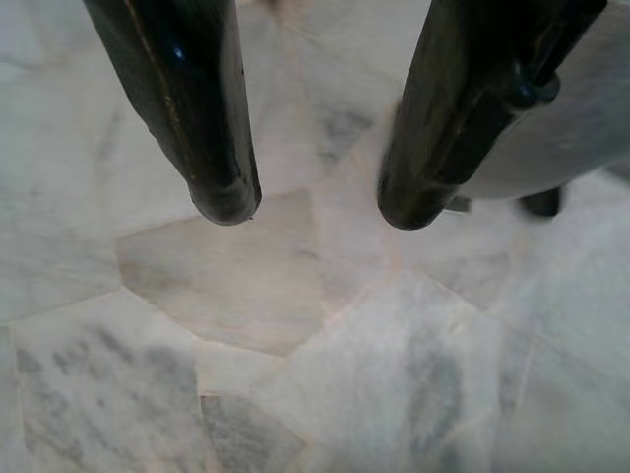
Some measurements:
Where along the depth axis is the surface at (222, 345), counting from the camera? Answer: Approximately 0.637 m
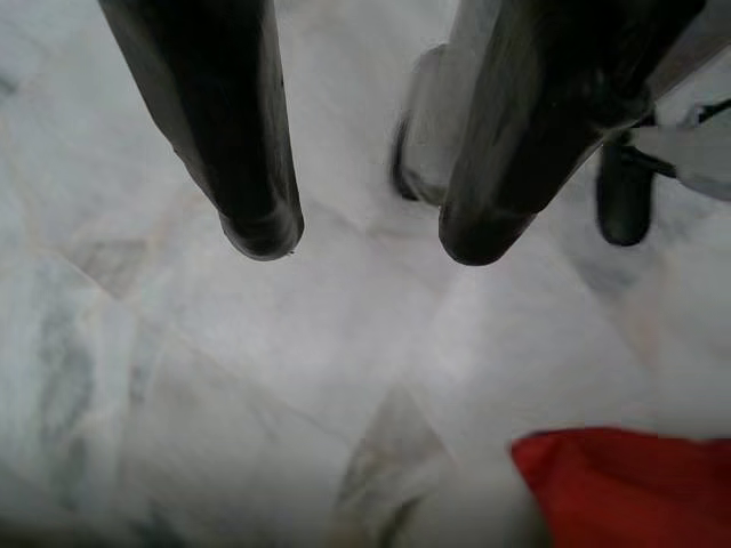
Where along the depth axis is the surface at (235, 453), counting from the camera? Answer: Approximately 0.635 m
